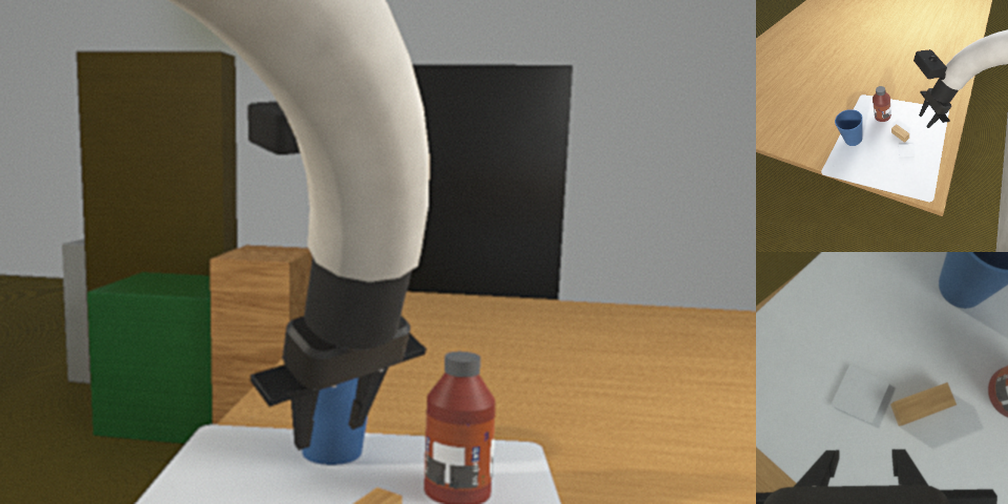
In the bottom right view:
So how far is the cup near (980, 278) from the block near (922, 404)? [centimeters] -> roughly 12.5 cm
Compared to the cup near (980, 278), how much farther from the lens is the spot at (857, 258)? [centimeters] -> roughly 7.3 cm
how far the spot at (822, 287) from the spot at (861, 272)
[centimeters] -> roughly 4.8 cm
